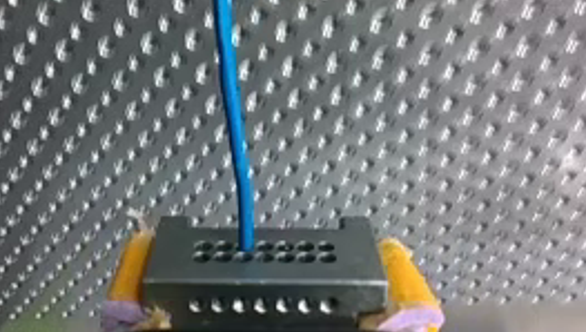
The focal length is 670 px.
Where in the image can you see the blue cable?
[226, 41]

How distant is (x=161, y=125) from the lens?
0.33 metres

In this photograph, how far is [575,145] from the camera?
336mm

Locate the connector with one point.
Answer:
(261, 277)

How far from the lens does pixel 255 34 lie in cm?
28.8

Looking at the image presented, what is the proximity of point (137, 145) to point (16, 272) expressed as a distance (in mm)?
161

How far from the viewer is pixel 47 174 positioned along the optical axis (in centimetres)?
36.2

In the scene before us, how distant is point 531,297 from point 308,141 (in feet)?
0.66

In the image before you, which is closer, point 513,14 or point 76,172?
point 513,14

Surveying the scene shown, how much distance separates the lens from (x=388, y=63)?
29.9 centimetres

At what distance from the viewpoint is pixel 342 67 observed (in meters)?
0.30

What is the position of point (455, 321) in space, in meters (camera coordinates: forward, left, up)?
(0.467, -0.111, -0.106)

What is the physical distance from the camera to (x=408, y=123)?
327mm

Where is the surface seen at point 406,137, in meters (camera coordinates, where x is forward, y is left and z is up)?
(0.333, -0.056, 0.014)

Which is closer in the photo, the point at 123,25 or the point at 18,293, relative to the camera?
the point at 123,25

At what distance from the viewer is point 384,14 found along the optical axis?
0.28m

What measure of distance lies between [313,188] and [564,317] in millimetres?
212

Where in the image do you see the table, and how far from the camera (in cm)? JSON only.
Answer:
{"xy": [506, 96], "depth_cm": 31.3}

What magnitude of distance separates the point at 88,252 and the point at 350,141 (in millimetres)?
189

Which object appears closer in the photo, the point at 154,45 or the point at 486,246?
the point at 154,45
